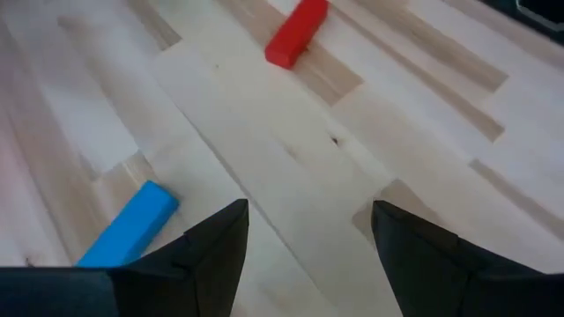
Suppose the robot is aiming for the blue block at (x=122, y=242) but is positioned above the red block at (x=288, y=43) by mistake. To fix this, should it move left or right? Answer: left
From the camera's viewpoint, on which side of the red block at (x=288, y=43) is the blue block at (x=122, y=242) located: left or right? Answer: left
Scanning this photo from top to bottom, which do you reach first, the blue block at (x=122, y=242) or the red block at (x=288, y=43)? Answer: the red block
